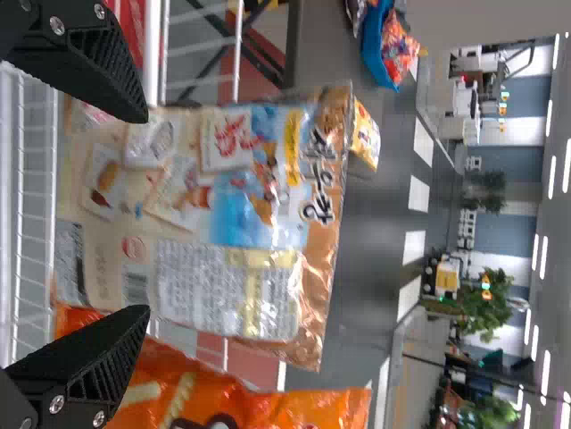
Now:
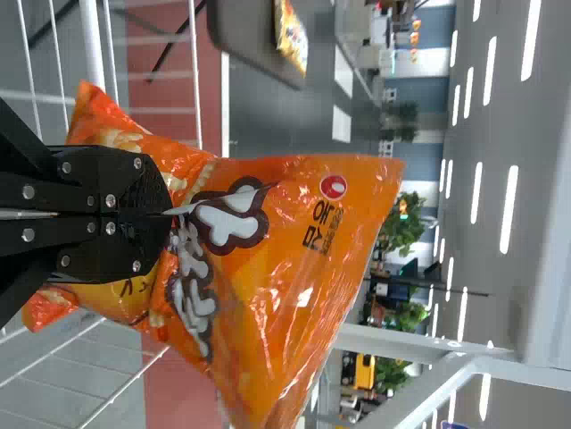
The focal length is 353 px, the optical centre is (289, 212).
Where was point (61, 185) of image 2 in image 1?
on the gripper
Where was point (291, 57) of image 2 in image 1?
[362, 155]
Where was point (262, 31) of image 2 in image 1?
hidden
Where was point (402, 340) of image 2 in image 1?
out of view
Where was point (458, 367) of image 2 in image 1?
out of view
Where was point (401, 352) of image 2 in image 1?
out of view
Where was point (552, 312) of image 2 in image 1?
out of view
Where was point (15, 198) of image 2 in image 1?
out of view
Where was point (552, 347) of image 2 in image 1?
out of view
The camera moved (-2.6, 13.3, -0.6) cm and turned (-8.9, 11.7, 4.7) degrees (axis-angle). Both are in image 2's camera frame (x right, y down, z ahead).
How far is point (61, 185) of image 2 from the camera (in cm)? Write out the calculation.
Same point in image 1: it moves with the camera, so can't triangulate
Depth by eye ≈ 10.7 cm
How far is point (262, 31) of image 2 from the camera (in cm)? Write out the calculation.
Same point in image 1: hidden, so can't triangulate
Depth by eye ≈ 102.5 cm
